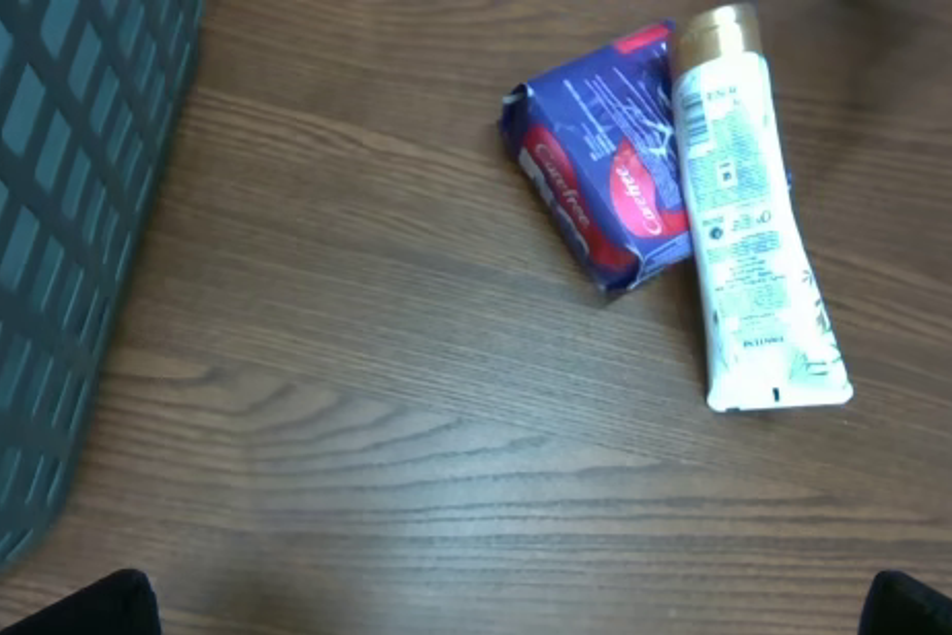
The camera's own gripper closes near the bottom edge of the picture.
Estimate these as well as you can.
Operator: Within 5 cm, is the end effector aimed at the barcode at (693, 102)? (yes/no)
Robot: no
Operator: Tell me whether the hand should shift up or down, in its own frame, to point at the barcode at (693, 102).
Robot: up
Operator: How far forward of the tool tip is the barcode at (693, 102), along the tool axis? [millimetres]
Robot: 301
